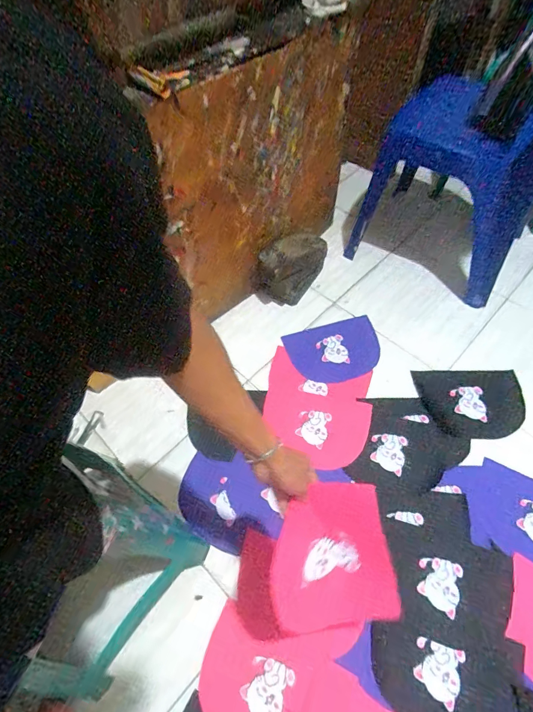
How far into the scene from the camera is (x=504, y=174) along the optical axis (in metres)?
1.299

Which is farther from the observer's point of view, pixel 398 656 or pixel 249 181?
pixel 249 181

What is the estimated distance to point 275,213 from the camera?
41.78 inches

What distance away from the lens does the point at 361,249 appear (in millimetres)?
1389

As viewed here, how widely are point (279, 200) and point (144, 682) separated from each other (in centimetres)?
115.4

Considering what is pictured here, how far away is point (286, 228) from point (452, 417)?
2.315ft

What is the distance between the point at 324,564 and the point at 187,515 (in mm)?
423

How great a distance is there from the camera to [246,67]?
703 mm

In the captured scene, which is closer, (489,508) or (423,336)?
(489,508)

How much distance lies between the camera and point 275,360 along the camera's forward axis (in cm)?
114.4

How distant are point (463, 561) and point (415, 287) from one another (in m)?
0.852

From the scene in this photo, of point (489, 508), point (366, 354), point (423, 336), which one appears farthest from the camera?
point (423, 336)

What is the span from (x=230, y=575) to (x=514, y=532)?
66.1 centimetres

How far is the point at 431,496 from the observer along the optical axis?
3.058 feet

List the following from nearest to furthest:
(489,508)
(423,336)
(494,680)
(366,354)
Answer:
1. (494,680)
2. (489,508)
3. (366,354)
4. (423,336)

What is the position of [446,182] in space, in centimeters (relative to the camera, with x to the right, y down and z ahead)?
(73.4, -70.9, 153.2)

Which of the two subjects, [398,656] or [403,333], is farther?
[403,333]

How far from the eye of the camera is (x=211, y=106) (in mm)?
719

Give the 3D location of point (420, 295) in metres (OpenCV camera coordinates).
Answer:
(0.541, -0.215, 1.328)

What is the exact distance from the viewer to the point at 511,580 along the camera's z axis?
83.7 centimetres

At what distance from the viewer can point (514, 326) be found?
133.5cm

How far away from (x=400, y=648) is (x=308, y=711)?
0.214 meters

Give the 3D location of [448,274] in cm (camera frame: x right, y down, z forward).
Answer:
(71.0, -31.8, 147.1)
